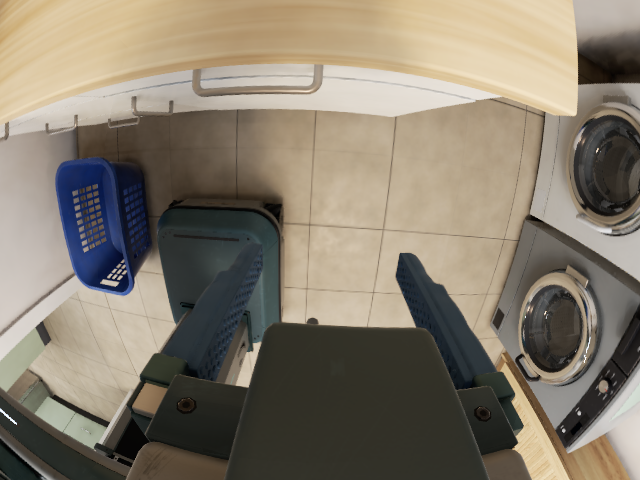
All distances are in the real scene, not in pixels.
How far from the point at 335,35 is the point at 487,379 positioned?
20.3 centimetres

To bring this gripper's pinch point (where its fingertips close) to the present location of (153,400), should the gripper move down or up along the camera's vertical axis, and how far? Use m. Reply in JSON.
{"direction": "down", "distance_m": 0.029}

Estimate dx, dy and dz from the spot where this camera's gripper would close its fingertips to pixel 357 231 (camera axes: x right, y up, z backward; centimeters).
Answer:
(14.5, 4.7, -97.0)

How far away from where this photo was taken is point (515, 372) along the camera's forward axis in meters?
1.232

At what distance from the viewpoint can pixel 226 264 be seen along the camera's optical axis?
3.014 ft

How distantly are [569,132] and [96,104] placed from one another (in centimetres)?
148.3

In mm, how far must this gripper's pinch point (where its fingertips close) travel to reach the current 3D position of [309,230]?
977

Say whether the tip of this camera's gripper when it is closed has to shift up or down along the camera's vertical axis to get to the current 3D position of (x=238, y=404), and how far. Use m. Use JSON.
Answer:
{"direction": "down", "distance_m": 0.023}

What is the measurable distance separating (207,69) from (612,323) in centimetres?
118.0

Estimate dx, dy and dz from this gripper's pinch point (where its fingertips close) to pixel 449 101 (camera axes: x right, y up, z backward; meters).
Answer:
(0.202, 0.235, -0.217)

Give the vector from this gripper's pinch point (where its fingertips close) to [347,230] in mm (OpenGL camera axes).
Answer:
(104, 51, -970)

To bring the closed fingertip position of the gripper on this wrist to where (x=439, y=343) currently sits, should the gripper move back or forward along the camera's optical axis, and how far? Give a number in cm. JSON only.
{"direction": "back", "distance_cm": 7.4}

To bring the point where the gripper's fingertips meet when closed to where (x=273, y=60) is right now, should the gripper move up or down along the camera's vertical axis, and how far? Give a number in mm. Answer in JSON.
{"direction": "up", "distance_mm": 146}

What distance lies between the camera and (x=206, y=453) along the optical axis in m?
0.040

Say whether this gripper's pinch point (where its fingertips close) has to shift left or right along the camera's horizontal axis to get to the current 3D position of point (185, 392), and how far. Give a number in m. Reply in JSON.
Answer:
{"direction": "left", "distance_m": 0.037}

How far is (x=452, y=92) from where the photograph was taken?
0.321 m

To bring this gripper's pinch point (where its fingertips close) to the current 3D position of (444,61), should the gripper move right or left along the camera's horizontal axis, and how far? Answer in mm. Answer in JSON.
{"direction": "right", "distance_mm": 81}

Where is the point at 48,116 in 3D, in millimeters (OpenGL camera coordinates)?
(-592, 269, -372)

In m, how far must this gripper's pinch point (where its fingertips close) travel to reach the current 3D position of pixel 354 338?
0.122

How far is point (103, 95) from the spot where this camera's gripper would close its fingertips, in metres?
0.464
